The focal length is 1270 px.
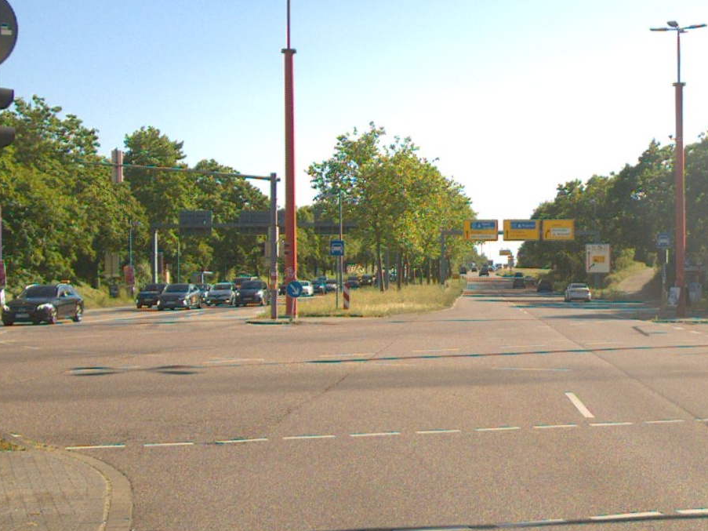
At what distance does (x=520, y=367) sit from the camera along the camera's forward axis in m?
22.3

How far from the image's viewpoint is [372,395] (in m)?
17.1

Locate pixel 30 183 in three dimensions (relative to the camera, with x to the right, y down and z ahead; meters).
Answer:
(-19.62, -4.81, 80.55)

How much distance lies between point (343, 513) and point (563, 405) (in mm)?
7450

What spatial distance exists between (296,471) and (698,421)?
5552 mm

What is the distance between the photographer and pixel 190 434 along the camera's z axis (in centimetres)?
1330

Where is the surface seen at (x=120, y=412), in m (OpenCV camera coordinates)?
(-2.72, 1.65, 15.26)

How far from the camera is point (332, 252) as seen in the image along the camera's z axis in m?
52.5

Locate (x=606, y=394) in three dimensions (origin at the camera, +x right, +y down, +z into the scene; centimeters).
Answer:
(346, 170, 1714)

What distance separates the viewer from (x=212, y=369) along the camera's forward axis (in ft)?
72.4

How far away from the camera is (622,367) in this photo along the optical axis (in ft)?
73.9

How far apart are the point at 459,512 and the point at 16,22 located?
4602 mm

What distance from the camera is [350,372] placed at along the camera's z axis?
21.4 meters

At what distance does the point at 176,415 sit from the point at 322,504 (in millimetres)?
6334

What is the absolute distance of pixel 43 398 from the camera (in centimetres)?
1705

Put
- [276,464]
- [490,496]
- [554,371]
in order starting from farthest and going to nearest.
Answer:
[554,371] > [276,464] > [490,496]

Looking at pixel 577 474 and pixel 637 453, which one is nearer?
pixel 577 474

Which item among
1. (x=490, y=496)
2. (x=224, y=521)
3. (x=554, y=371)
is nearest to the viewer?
(x=224, y=521)

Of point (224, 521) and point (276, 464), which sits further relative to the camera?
point (276, 464)

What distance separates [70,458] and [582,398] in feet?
24.3

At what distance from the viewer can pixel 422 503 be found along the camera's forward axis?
29.3 ft

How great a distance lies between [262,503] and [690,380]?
11.9 m
